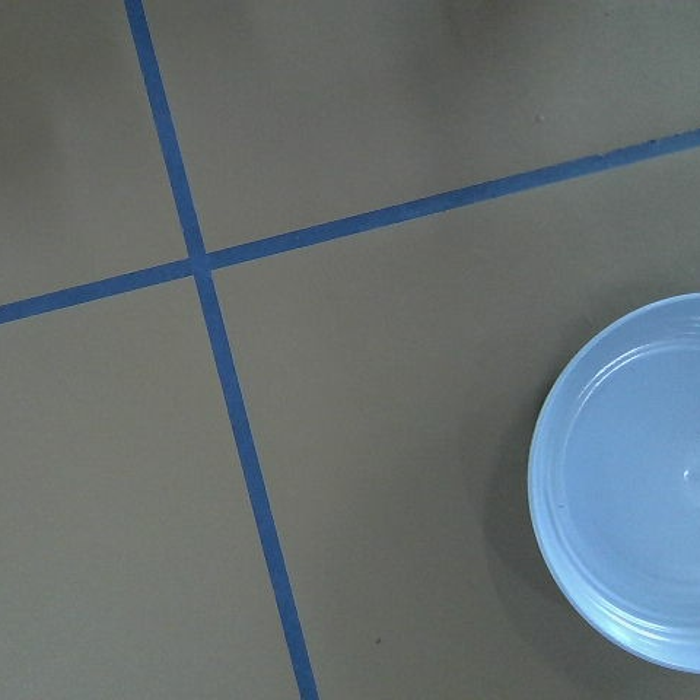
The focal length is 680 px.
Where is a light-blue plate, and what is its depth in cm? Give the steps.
Pixel: (646, 481)
Edge pixels: (622, 317), (622, 648)
Apparent size = 648 − 317 = 331 px
True size ≈ 17.8 cm
Distance = focal length × true size / apparent size = 680 × 17.8 / 331 = 36.6 cm
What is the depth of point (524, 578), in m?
0.377
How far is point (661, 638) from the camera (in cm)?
37.0
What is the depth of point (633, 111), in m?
0.379
